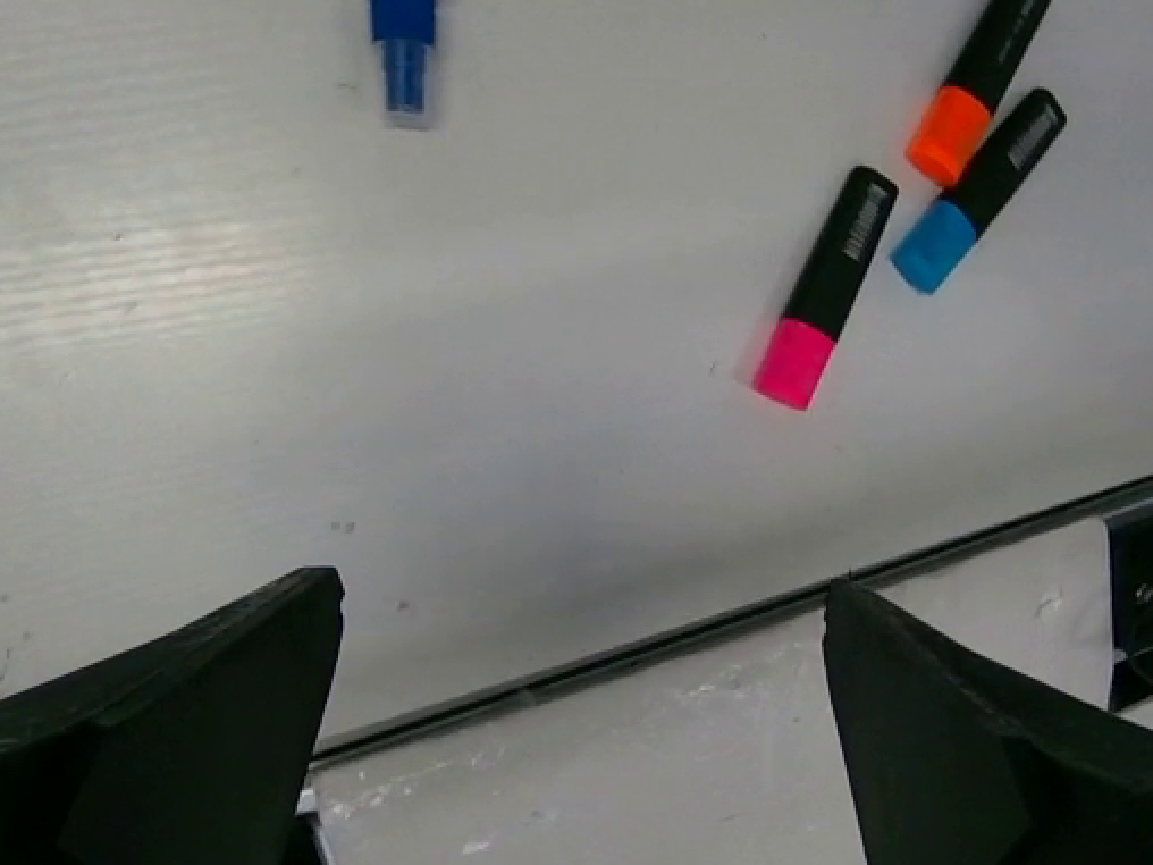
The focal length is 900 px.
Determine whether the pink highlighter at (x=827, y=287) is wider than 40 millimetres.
no
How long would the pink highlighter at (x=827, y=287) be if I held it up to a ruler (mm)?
103 millimetres
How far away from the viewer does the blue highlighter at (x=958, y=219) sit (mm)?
386 millimetres
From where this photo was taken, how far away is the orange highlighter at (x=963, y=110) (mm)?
376 millimetres
